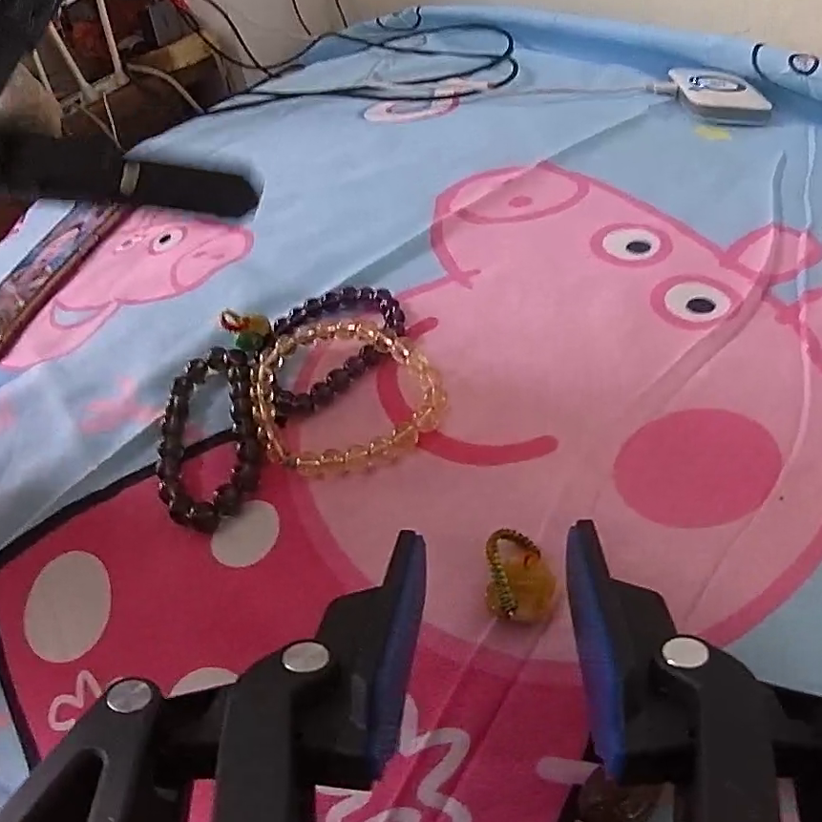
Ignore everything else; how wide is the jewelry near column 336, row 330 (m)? 0.061 m.
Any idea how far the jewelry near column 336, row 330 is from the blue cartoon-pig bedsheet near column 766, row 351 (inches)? 5.9 in.
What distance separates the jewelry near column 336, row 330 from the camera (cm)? 20.6 cm.
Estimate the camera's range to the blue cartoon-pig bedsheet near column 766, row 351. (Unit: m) 0.181 m.
